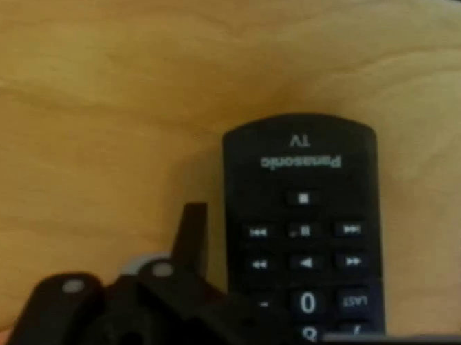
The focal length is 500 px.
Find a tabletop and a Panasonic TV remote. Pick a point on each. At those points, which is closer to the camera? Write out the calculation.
Tabletop: at (5, 128), depth: about 17.9 cm
Panasonic TV remote: at (306, 217), depth: about 15.6 cm
Compare the depths: 15.6 < 17.9
Closer: Panasonic TV remote
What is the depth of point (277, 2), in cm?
17.5
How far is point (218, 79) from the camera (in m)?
0.178
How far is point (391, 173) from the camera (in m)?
0.182
